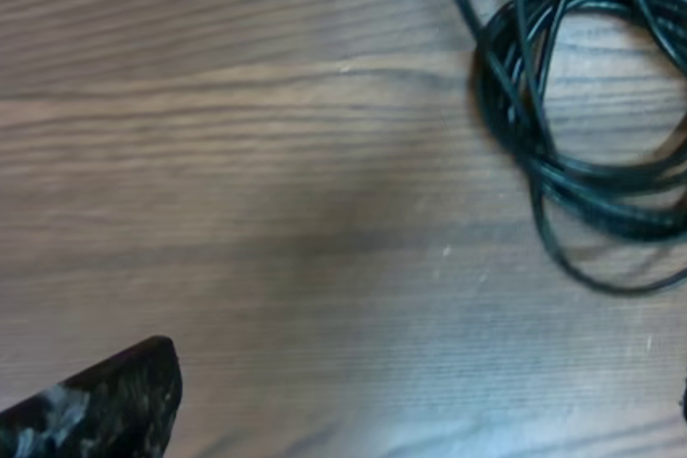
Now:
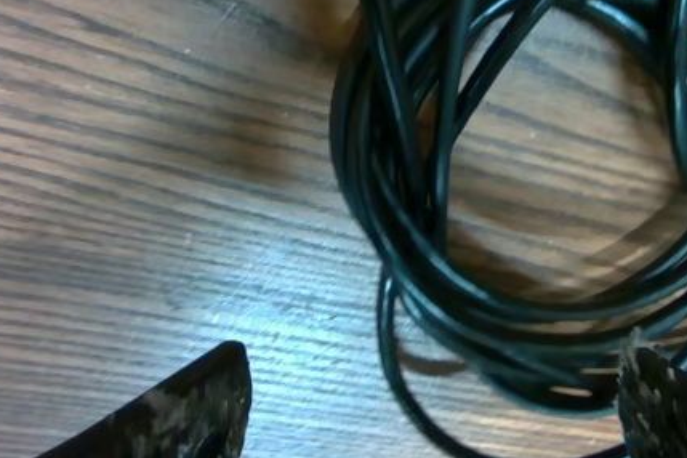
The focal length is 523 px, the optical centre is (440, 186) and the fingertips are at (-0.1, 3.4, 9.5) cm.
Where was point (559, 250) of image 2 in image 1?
[635, 151]
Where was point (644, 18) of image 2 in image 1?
out of view
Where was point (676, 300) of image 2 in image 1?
out of view
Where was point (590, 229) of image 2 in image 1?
[650, 132]
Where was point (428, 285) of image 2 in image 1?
[547, 163]
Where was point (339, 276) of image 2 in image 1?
[507, 206]
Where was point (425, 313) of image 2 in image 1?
[550, 182]
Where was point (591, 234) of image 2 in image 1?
[652, 135]
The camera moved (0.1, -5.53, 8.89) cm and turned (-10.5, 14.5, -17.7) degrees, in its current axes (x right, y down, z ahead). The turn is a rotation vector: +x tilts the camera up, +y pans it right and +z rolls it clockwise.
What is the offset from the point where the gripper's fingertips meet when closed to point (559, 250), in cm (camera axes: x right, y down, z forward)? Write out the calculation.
Same point in image 1: (635, 151)
Lens distortion: small
Without the rotation = (635, 151) rotated by (10.5, -14.5, 17.7) degrees = (514, 98)
Disparity in y = 98 - 250 = -152 px
Pixels from centre = 98 - 186 = -88 px
Depth = (focal length * move down - pixels from centre * move ahead) / disparity = (523 * (-5.53) - (-88) * 8.89) / (-152) = (-2892.19 - (-782.32)) / (-152) = -2109.87 / (-152) = 13.9 cm
Right of the camera = (x - centre x) * depth / focal length = (559 - 440) * 13.9 / 523 = 3.2 cm
Down from the camera = (y - centre y) * depth / focal length = (250 - 186) * 13.9 / 523 = 1.7 cm
Offset = (right, down, depth) - fingertips = (3.2, 1.7, 13.9) - (-0.1, 3.4, 9.5) = (3.3, -1.7, 4.4) cm
Would the fingertips close on that exact spot? no
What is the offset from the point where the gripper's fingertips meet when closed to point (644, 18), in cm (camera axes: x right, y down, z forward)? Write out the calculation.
Same point in image 1: out of view, so can't triangulate
Estimated depth ~ 11.1 cm
Right of the camera = (x - centre x) * depth / focal length = (644 - 440) * 11.1 / 523 = 4.3 cm
Down from the camera = (y - centre y) * depth / focal length = (18 - 186) * 11.1 / 523 = -3.6 cm
Offset = (right, down, depth) - fingertips = (4.3, -3.6, 11.1) - (-0.1, 3.4, 9.5) = (4.4, -7.0, 1.6) cm
Would the fingertips close on that exact spot? no
